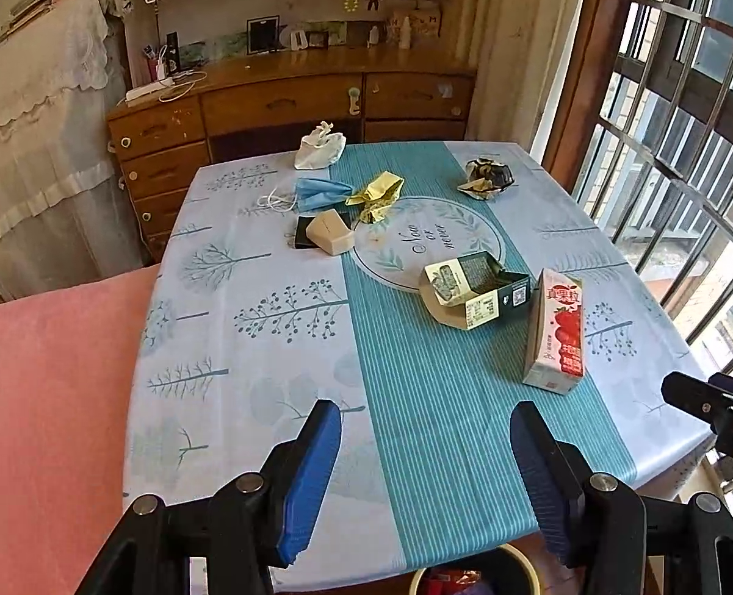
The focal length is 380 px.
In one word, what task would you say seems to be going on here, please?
Cleaning
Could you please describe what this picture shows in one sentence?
Two black grippers with blue inner pads face a table with a patterned cloth, on which lie a carton with strawberries on it, an open small box, a blue face mask and several crumpled wrappers, with a wooden desk behind and a barred window to the right.
How far does the camera sit from the wooden dresser seen at [286, 108] in centimeters? A rough figure will do.
That's 102 cm.
